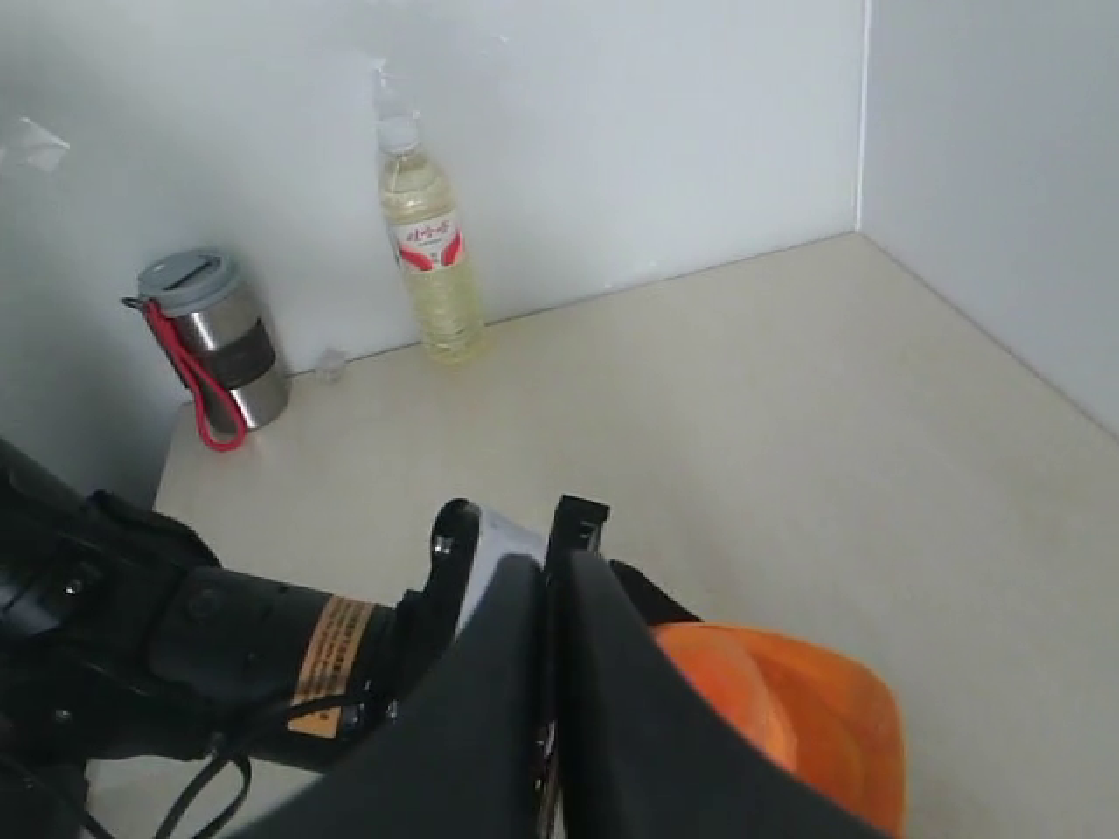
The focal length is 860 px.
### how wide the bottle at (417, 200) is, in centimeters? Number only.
6.0

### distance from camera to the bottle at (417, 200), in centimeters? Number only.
72.4

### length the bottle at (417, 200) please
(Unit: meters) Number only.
0.260

